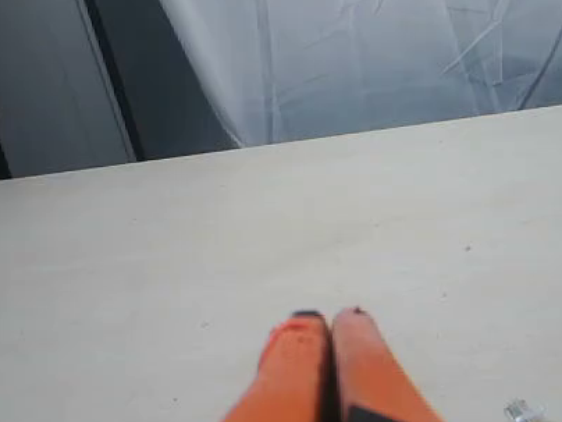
Is the distance from the camera to the spot at pixel (86, 209) greater than the distance to the grey wall panel at (32, 41)? no
Is the separation between the spot at pixel (335, 269) and the camera under 30cm? no
Work out how far the spot at pixel (491, 275) is from the camera's viewpoint. (Unit: cm) Approximately 47.3cm.
The spot at pixel (437, 270): less than 30cm from camera? no
I need the actual distance from the grey wall panel at (32, 41) to the spot at pixel (335, 269), not the on-screen one. (Unit: cm) It comes to 75.8cm.
Compared to the spot at pixel (500, 241), how much farther from the lens is the spot at pixel (482, 42), in cm? 24.3cm, approximately.
How far off is the spot at pixel (520, 141) from whoever took this picture, in cm? Looks like 63.2cm.
how far is the spot at pixel (520, 141) from the spot at pixel (437, 270) in real life
(Unit: cm) roughly 21.1cm
